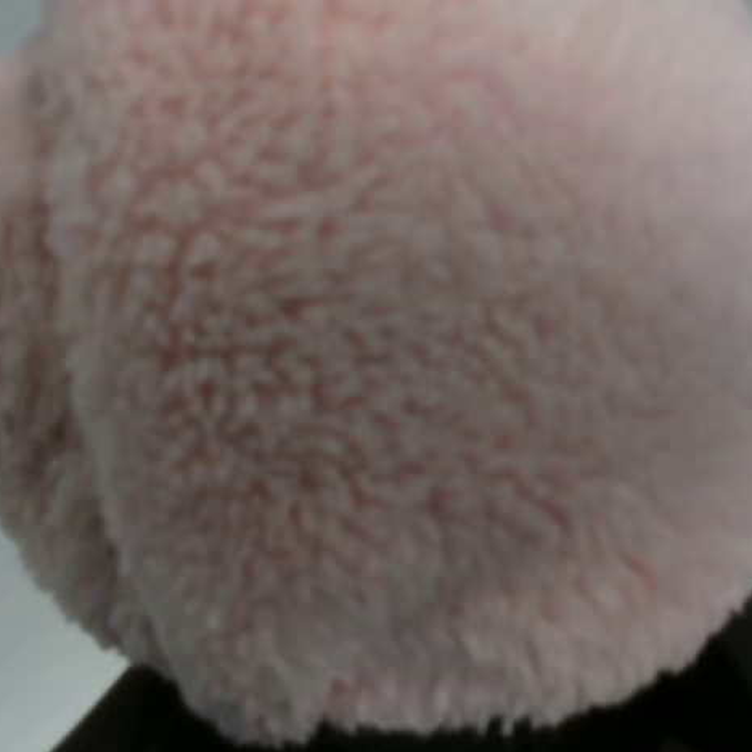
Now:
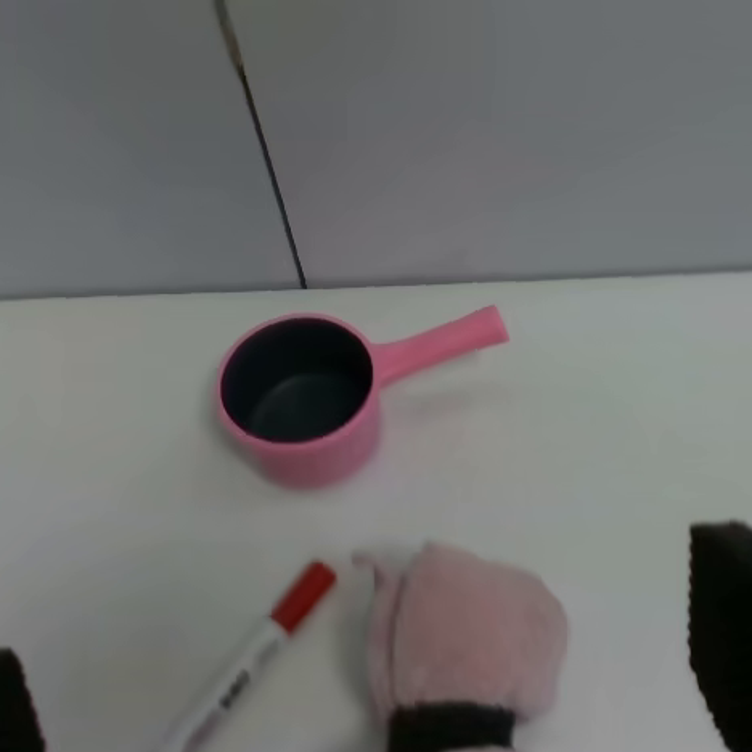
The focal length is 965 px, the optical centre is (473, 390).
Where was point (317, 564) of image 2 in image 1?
out of view
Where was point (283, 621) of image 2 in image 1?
out of view
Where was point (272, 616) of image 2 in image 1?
out of view
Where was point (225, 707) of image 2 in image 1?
out of view
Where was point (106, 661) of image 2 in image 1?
out of view
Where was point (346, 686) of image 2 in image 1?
out of view
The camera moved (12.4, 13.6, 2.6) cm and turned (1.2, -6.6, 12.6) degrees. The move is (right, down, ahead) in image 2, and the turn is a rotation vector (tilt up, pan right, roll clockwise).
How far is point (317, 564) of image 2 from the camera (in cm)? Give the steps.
Same point in image 1: out of view, so can't triangulate
Depth by eye ≈ 50.4 cm
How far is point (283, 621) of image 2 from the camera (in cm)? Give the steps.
Same point in image 1: out of view, so can't triangulate
Depth by eye ≈ 48.6 cm
